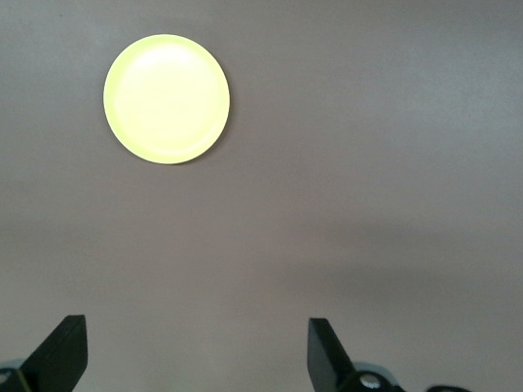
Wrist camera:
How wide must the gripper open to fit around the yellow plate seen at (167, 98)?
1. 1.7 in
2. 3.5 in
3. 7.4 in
3.

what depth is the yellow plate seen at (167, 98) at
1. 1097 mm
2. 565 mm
2.

